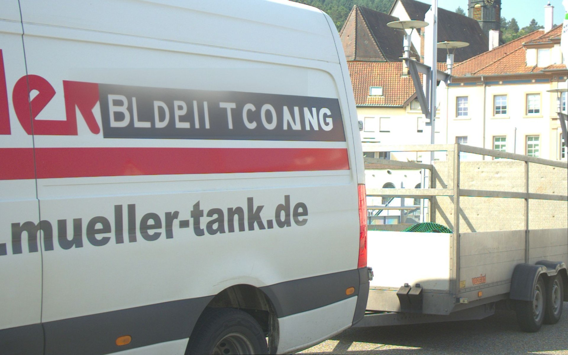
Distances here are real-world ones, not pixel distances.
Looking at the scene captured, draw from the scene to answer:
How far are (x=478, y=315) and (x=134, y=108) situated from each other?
5172mm

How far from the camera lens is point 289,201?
6.19 meters

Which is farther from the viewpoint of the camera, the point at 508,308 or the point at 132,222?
the point at 508,308

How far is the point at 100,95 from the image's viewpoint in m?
5.04

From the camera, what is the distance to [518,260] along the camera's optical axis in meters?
9.59

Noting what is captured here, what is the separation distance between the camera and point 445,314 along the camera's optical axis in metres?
8.50

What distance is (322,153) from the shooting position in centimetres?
651

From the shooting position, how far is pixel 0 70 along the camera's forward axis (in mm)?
4593

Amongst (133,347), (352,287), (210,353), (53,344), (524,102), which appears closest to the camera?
(53,344)

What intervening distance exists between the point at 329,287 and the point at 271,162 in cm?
96

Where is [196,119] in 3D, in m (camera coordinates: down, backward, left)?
(-0.30, -5.58, 0.47)

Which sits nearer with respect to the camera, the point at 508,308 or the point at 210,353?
the point at 210,353

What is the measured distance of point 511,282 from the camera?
954cm

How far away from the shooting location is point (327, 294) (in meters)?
6.44

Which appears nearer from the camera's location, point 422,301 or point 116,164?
point 116,164

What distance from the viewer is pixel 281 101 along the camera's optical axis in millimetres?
6255

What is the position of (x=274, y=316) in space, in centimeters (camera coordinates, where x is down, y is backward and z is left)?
(90, -641, 5)

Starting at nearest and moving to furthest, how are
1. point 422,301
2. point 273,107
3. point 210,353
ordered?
point 210,353
point 273,107
point 422,301

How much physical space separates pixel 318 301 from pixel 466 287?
8.10ft

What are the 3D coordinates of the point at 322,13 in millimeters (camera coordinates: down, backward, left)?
(-1095, -6948, -273)

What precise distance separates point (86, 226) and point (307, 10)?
8.11 ft

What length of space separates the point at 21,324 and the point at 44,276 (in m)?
0.25

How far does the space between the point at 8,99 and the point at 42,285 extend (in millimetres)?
857
